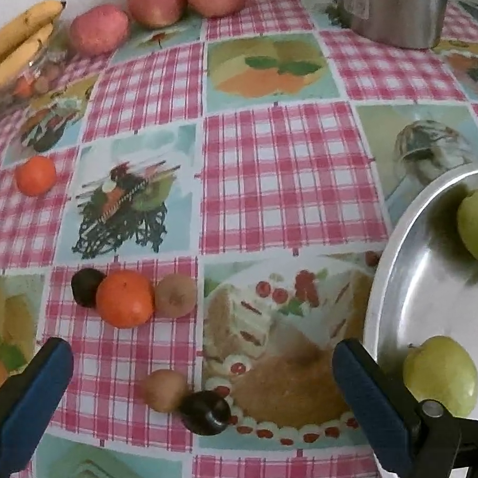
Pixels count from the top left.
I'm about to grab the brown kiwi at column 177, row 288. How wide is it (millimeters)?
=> 23mm
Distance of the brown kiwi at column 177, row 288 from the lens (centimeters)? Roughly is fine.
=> 18cm
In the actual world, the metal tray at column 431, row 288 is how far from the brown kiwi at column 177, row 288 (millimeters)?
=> 149mm
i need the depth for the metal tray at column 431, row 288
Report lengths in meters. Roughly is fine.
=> 0.15m
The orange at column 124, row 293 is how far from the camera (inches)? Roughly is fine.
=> 7in
